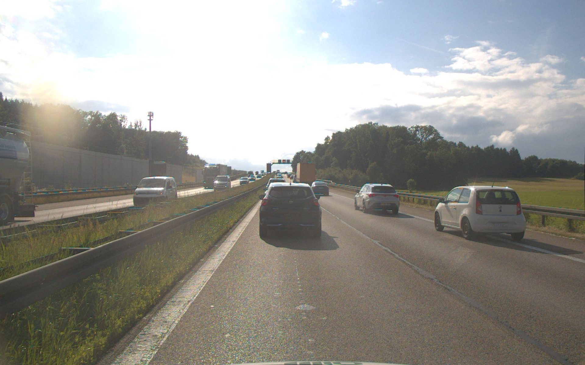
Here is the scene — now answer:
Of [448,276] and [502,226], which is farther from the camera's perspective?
[502,226]

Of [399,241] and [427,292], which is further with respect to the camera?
[399,241]

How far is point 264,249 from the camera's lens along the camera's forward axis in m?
11.1

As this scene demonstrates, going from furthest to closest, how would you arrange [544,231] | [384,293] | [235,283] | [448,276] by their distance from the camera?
[544,231]
[448,276]
[235,283]
[384,293]

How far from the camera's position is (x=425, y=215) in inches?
926

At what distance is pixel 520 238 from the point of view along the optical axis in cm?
1373

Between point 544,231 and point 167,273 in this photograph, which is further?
point 544,231

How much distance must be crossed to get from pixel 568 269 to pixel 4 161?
19107 mm

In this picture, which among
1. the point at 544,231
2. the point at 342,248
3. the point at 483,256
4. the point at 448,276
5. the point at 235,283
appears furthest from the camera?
the point at 544,231

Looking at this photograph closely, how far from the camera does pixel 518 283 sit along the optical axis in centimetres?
777

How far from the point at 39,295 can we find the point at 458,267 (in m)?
7.01

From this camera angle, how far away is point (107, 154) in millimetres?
71121

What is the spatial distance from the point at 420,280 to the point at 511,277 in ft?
5.59

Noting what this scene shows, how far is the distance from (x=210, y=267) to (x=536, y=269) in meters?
5.90

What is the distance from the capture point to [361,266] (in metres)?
8.98

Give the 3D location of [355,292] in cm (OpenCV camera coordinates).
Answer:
(81, 150, 686)

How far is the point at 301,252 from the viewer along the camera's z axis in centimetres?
1082

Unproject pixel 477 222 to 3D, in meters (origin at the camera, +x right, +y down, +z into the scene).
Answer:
(4.91, 1.11, 13.42)

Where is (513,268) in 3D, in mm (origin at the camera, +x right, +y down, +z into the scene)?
(3965, 1564, 9036)

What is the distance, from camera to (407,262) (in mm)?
9450

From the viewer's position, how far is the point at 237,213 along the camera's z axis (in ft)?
65.5

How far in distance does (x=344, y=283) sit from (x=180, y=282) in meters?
2.48

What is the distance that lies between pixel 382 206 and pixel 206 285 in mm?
17362
